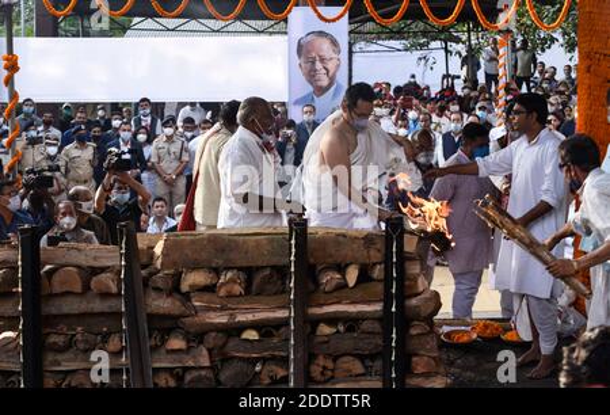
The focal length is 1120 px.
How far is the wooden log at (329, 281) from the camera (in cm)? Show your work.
Endpoints: (316, 279), (344, 279)
Physical size ≈ 15.9 cm
Size in the image = 344 - 316 = 28 px
Depth = focal length × physical size / size in the image = 1120 × 15.9 / 28 = 636.0 cm
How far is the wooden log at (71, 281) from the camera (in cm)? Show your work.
Endpoints: (49, 279), (88, 279)
Physical size ≈ 21.9 cm
Size in the image = 88 - 49 = 39 px
Depth = focal length × physical size / size in the image = 1120 × 21.9 / 39 = 628.9 cm
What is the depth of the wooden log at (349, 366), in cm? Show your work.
Endpoints: (334, 367), (365, 368)
Physical size ≈ 17.6 cm
Size in the image = √((365 - 334)² + (368 - 367)²) = 31 px
Depth = focal length × physical size / size in the image = 1120 × 17.6 / 31 = 635.9 cm
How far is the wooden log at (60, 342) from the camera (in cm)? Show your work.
Endpoints: (44, 342), (71, 342)
Physical size ≈ 14.8 cm
Size in the image = 71 - 44 = 27 px
Depth = focal length × physical size / size in the image = 1120 × 14.8 / 27 = 613.9 cm
